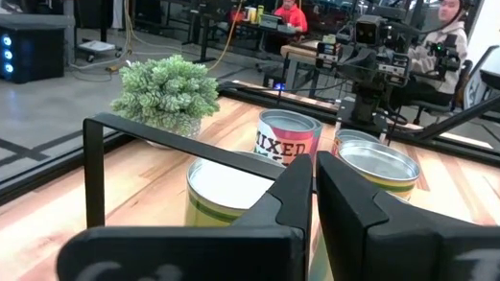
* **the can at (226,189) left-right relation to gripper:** Left
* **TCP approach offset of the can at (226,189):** 6 centimeters
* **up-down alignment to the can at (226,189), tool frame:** Down by 5 centimeters
